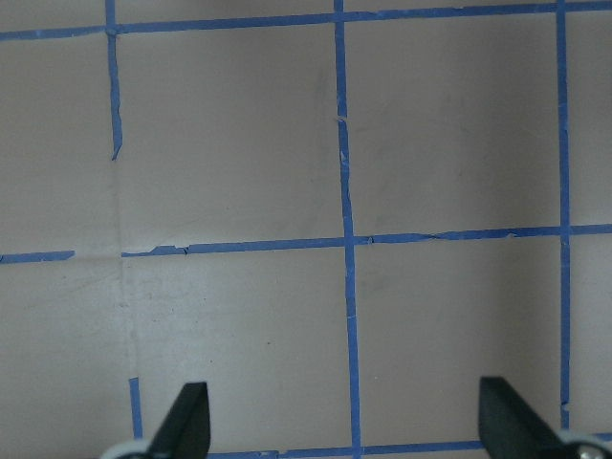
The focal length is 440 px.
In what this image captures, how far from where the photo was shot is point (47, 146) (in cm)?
47.7

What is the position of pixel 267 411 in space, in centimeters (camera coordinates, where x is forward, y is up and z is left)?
(49.7, -20.8, 5.0)

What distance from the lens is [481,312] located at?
0.490m

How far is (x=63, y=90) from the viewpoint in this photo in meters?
0.473

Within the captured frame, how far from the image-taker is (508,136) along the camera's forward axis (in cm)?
47.7

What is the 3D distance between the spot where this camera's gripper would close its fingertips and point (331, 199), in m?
0.334

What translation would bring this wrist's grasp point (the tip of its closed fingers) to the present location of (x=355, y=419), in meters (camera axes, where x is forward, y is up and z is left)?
(0.339, -0.157, -0.038)

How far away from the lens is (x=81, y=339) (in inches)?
19.34

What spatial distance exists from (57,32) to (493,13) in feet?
1.525

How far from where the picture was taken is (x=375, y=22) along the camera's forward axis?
469 mm

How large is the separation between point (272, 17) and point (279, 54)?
0.130 ft

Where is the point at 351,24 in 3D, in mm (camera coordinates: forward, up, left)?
(469, 215, -42)

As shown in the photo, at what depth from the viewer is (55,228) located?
1.584 feet

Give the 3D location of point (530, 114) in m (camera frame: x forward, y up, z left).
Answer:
(0.476, 0.121, -0.236)

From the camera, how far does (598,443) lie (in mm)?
497

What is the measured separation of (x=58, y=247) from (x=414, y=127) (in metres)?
0.409

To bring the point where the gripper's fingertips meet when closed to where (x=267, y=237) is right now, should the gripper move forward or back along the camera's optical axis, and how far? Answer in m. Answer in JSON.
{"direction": "forward", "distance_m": 0.324}

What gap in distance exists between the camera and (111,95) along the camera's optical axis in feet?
1.552

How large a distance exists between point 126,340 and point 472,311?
15.20 inches

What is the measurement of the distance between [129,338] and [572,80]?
559 mm

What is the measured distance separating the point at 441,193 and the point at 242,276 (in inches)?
9.28

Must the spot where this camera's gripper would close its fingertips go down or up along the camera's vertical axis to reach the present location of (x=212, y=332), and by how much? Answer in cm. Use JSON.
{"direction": "down", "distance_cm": 5.7}
